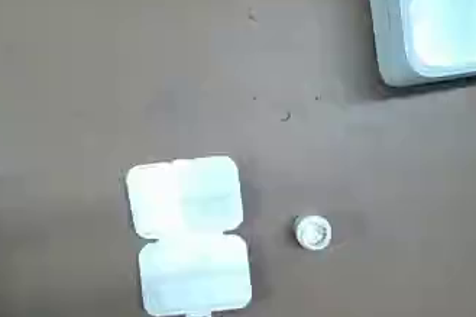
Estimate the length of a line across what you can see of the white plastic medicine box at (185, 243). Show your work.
Actual span ≈ 9.9 cm
Edges: (142, 249), (239, 237)
Span in the image = sqrt((239 - 142)^2 + (249 - 237)^2) = 98 px
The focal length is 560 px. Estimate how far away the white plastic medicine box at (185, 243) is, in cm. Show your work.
Depth = focal length * actual span / span in the image = 560 * 9.9 / 98 = 56.6 cm
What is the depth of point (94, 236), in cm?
58.0
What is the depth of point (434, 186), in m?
0.568
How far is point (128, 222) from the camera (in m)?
0.577
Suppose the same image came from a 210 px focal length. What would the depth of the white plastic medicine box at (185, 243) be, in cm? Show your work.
Depth = focal length * actual span / span in the image = 210 * 9.9 / 98 = 21.2 cm
